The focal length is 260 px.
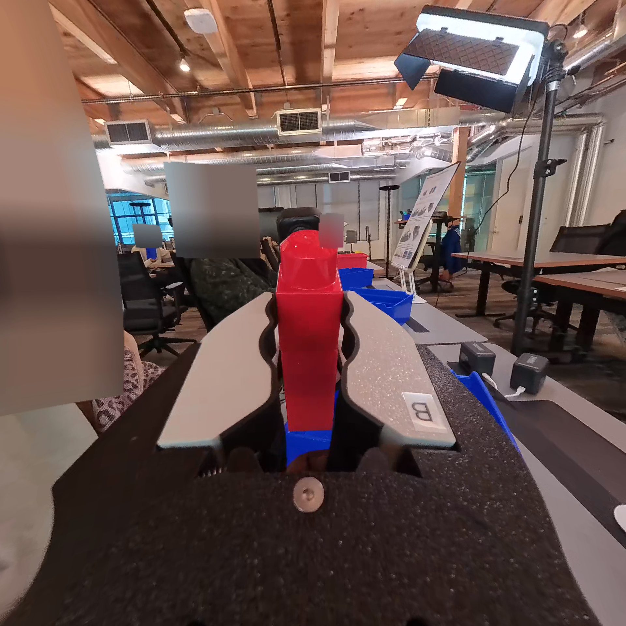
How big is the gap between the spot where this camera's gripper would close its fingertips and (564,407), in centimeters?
61.6

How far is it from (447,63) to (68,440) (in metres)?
0.90

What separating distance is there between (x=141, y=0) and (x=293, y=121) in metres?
2.00

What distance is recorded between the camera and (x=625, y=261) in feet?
6.19

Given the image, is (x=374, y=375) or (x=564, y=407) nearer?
(x=374, y=375)

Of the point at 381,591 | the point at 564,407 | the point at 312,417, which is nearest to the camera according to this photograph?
the point at 381,591

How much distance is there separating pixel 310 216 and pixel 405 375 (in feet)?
0.64

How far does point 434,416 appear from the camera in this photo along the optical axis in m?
0.07

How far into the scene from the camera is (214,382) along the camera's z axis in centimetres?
7.7

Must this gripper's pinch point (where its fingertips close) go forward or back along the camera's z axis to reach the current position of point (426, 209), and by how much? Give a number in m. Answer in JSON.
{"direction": "forward", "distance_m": 1.012}

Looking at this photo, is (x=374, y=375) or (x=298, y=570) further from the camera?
(x=374, y=375)

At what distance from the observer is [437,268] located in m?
4.23

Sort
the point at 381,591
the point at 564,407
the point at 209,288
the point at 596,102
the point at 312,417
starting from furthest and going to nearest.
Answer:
the point at 596,102 > the point at 209,288 > the point at 564,407 > the point at 312,417 > the point at 381,591

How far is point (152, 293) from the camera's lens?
2089 millimetres

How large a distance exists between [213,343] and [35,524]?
1.013 feet

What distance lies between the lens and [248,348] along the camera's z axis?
0.297 ft

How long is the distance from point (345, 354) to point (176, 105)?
5.66 metres

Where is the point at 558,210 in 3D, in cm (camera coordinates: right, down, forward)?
(442.5, -185.2, 474.3)

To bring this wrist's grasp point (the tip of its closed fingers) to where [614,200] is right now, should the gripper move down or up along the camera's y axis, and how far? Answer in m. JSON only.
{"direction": "up", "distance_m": 1.719}

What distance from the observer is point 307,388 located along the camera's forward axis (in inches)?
6.11

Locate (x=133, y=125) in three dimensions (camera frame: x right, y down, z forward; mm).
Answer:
(-2718, -2842, 3985)

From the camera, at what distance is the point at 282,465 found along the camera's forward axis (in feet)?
1.01

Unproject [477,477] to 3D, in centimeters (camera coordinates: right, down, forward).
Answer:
(3.5, 3.6, 5.7)

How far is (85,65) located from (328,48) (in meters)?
3.12

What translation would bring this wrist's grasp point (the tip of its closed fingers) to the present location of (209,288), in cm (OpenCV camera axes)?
(-42.0, -9.3, 92.6)

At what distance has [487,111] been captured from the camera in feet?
13.79

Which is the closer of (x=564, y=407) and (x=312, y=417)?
(x=312, y=417)
